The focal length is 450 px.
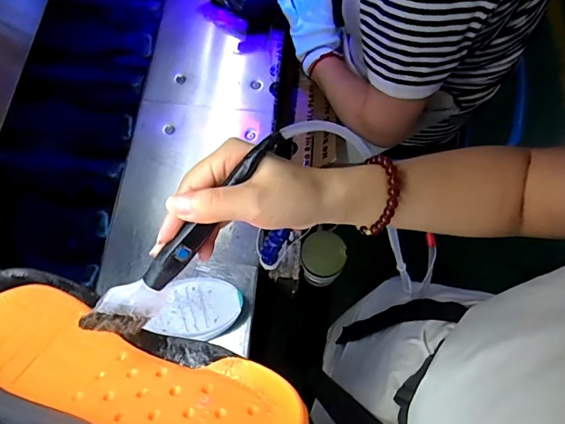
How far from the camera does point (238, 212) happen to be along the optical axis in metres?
0.272

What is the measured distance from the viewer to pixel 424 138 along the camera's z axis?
0.866 metres

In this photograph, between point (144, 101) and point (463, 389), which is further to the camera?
point (144, 101)

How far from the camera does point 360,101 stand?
73.4 centimetres

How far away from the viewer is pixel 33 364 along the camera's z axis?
323mm

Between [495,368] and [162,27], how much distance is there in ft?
2.602

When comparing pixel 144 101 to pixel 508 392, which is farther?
pixel 144 101

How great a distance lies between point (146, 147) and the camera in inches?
29.29

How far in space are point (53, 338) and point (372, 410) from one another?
0.951 feet

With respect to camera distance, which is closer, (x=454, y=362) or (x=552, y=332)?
(x=552, y=332)

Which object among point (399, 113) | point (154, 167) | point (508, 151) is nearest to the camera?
point (508, 151)

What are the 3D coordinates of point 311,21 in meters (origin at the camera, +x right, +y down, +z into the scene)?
(0.050, -0.334, 0.790)

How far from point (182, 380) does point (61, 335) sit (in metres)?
0.109

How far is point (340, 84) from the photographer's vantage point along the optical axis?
0.784 meters

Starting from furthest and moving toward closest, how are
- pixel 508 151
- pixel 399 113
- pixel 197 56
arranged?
1. pixel 197 56
2. pixel 399 113
3. pixel 508 151

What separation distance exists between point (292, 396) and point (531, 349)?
14.9 cm

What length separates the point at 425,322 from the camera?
0.442 m

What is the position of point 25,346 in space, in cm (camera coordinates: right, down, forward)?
(-19.4, 10.1, 33.9)

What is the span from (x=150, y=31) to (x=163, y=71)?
13.0 cm

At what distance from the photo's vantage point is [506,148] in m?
0.353

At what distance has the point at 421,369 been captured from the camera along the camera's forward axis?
40.6 centimetres

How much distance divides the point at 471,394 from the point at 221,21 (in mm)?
780

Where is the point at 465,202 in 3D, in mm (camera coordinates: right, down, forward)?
(140, -7, 346)
